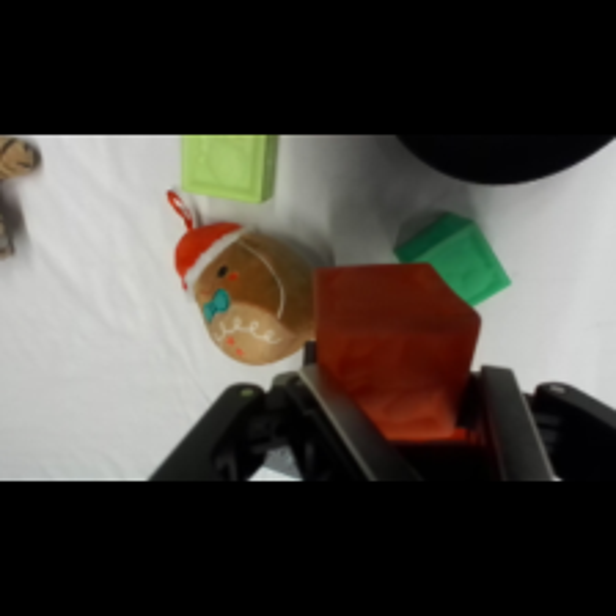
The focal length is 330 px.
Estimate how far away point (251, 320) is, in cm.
21.9
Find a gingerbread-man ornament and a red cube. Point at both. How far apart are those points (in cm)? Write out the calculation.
Gingerbread-man ornament: pixel (240, 295), depth ≈ 22.2 cm
Red cube: pixel (397, 350), depth ≈ 11.2 cm
Gap across the image ≈ 7.9 cm
Depth gap = 22.2 - 11.2 = 11.0 cm
Straight-line distance = sqrt(gap across the image^2 + depth gap^2) = sqrt(7.9^2 + 11.0^2) = 13.5 cm
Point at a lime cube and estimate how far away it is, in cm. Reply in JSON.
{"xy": [229, 166], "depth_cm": 22.2}
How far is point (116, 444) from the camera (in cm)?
38.2
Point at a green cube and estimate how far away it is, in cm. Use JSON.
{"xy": [457, 257], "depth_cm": 23.3}
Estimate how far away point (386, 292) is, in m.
0.132
